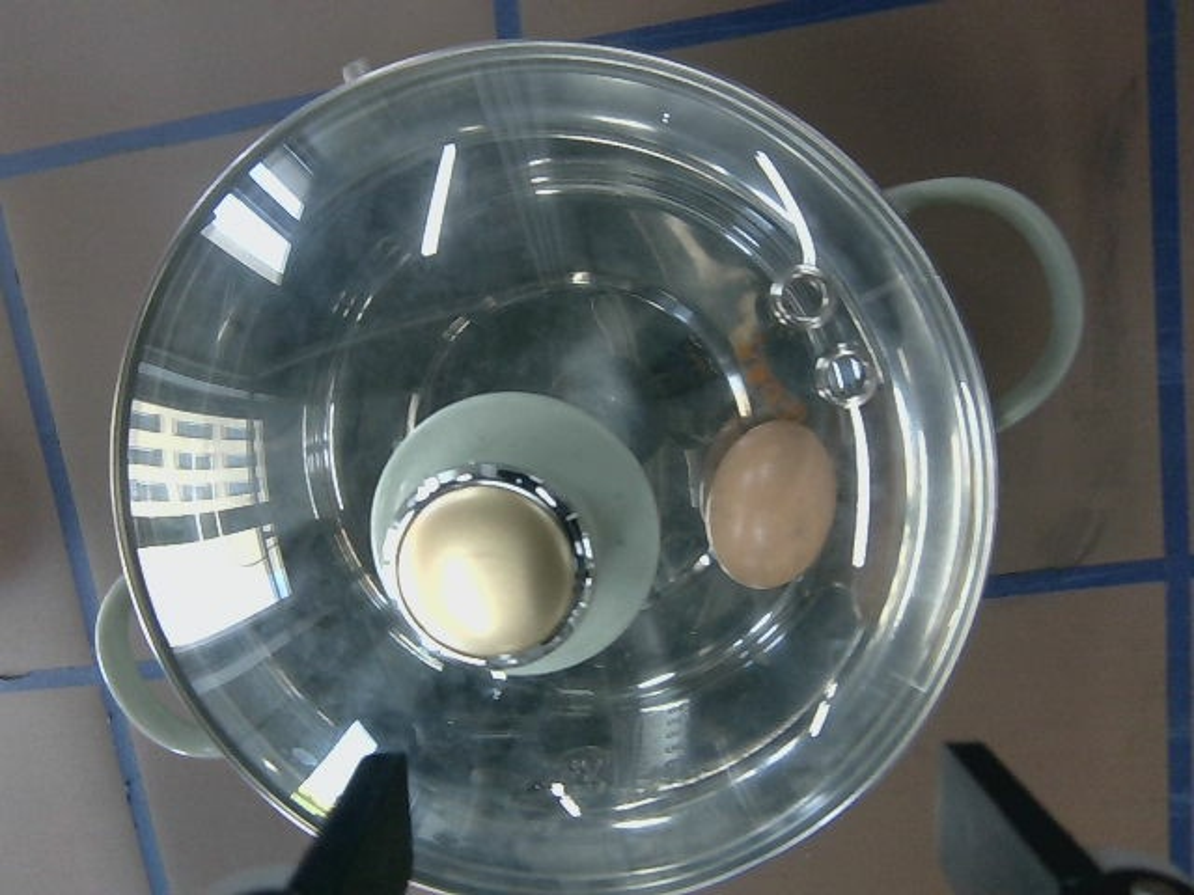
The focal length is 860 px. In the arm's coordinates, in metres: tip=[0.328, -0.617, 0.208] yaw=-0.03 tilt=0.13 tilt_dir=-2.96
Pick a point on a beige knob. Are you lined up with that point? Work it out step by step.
Beige knob: at (487, 564)
Where the gripper would land: (691, 555)
Offset right in the image ≈ -0.037 m
Offset up in the image ≈ 0.034 m
Image right, in the arm's axes = (cos(yaw), sin(yaw)) = (cos(-0.03), sin(-0.03)) = (1.000, -0.030)
Image up, in the arm's axes = (-sin(yaw), cos(yaw)) = (0.030, 1.000)
Move = offset right × image right + offset up × image up = -0.037 × (1.000, -0.030) + 0.034 × (0.030, 1.000) = (-0.036, 0.035) m
New position = tip + move = (0.328, -0.617) + (-0.036, 0.035) = (0.292, -0.582) m
Distance to move = √((-0.036)² + 0.035²) = 0.050 m
Lined up (within 0.02 m)? 0.050 ≥ 0.02, so no
